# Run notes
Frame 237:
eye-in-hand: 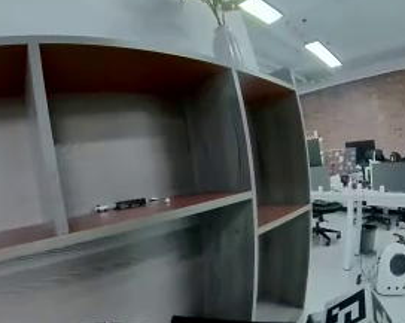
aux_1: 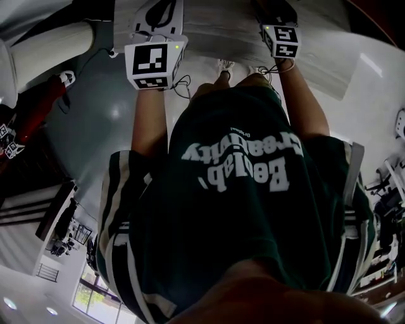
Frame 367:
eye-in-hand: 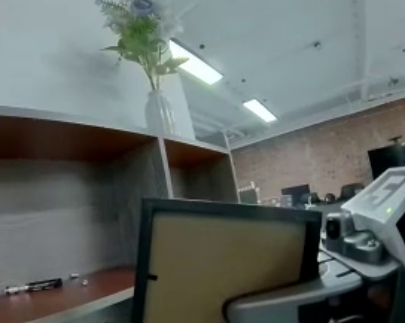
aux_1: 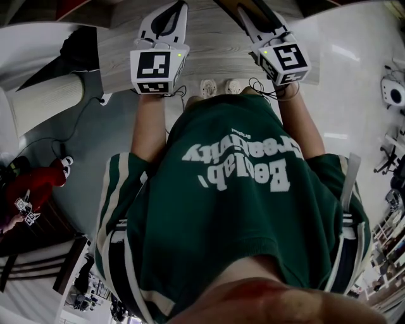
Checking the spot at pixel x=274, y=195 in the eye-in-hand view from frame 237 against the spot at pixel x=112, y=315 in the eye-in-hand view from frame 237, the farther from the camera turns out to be the spot at pixel x=274, y=195 in the eye-in-hand view from frame 237.
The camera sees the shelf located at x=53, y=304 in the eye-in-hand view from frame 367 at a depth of 19 cm.
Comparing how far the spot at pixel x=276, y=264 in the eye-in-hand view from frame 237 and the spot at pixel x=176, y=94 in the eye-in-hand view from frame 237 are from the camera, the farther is the spot at pixel x=276, y=264 in the eye-in-hand view from frame 237.
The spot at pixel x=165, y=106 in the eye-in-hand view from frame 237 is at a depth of 48 cm.
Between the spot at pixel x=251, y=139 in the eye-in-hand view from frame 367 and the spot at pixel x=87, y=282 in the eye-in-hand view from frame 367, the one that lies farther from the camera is the spot at pixel x=251, y=139 in the eye-in-hand view from frame 367.
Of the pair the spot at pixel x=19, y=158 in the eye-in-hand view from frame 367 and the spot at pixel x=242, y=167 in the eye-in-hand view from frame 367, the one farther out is the spot at pixel x=242, y=167 in the eye-in-hand view from frame 367.
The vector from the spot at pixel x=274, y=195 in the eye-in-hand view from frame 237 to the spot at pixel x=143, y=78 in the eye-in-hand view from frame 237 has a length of 49 cm.
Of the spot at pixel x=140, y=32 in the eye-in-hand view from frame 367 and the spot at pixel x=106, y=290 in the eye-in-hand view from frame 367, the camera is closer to the spot at pixel x=106, y=290 in the eye-in-hand view from frame 367.
